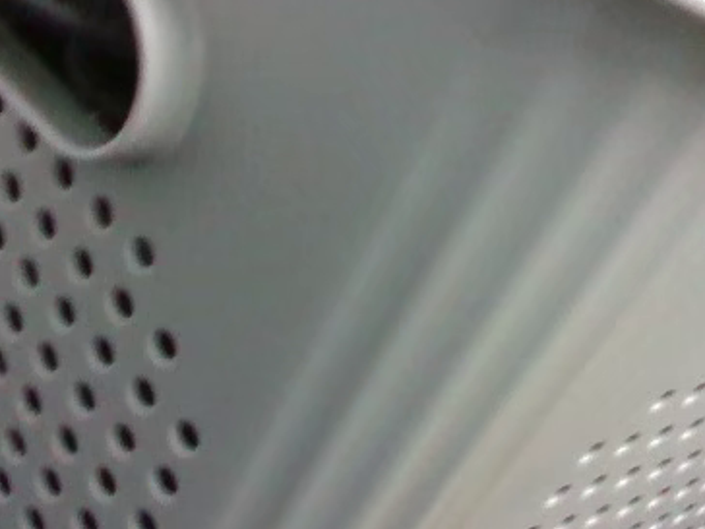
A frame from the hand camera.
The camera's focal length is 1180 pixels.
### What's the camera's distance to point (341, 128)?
15.6 cm

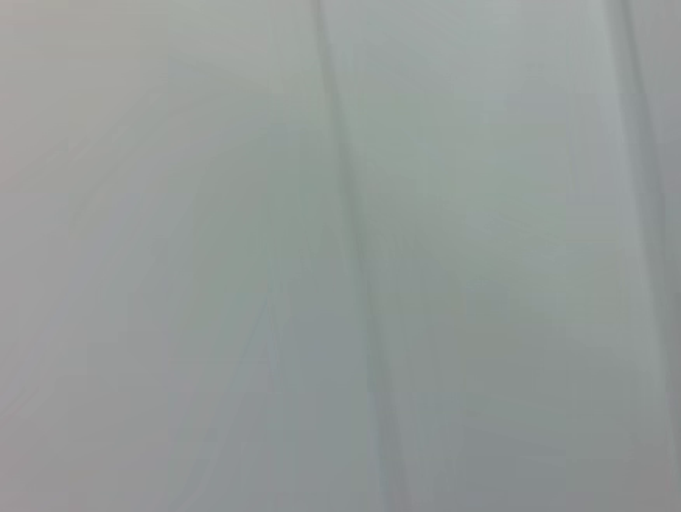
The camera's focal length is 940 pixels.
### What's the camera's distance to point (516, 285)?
67.9 cm

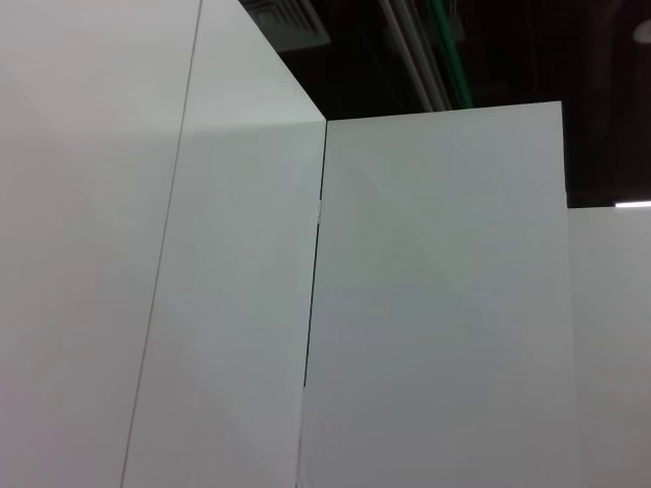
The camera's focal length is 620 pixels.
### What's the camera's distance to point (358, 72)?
425.0 cm

